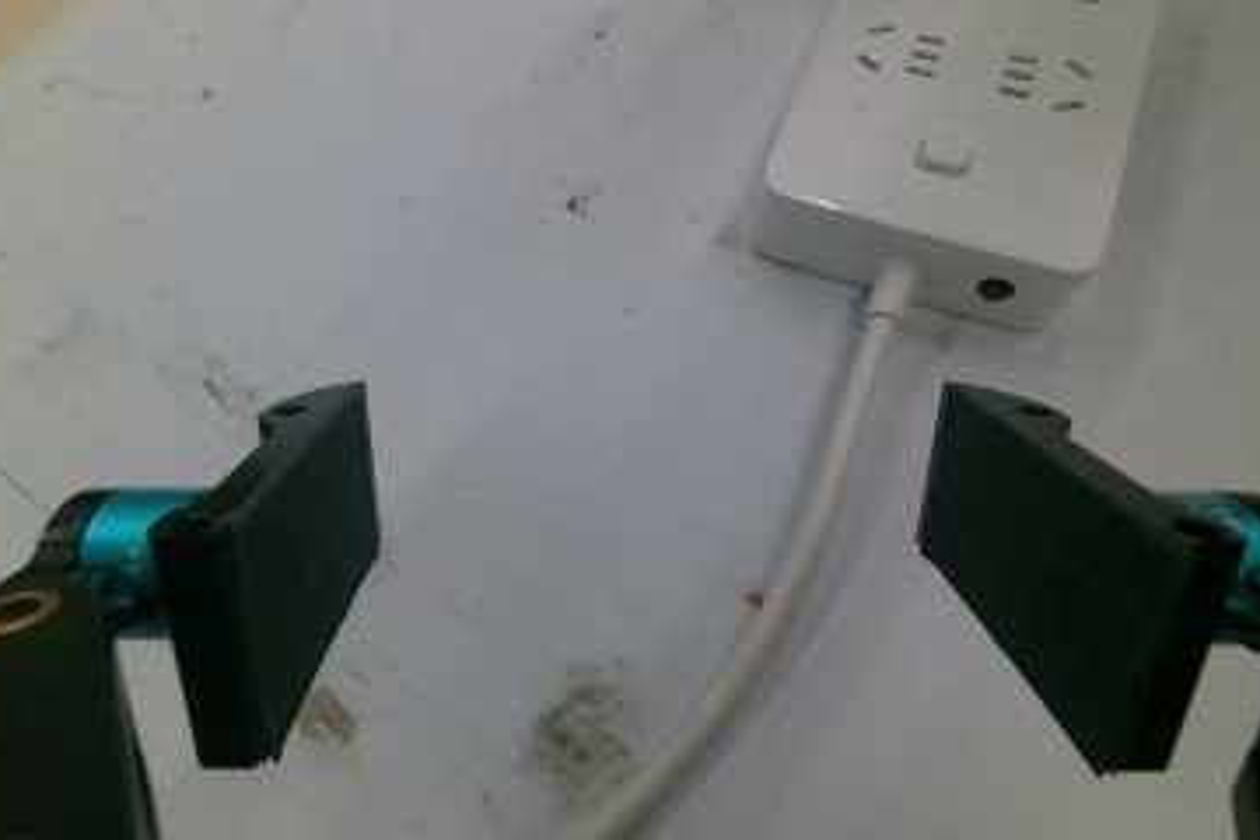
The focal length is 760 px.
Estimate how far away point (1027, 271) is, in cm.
18.8
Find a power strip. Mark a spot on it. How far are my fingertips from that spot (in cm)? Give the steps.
Where the fingertips would meet: pixel (646, 470), depth: about 11.4 cm
Power strip: pixel (950, 155), depth: about 19.8 cm
Ahead = object depth - fingertip depth = 19.8 - 11.4 = 8.4 cm
Right of the fingertips: about 8.7 cm
Down from the fingertips: about -7.7 cm
Straight-line distance = sqrt(ahead^2 + right^2 + down^2) = sqrt(8.4^2 + 8.7^2 + (-7.7)^2) = 14.3 cm
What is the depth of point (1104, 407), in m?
0.198
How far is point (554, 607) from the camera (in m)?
0.193
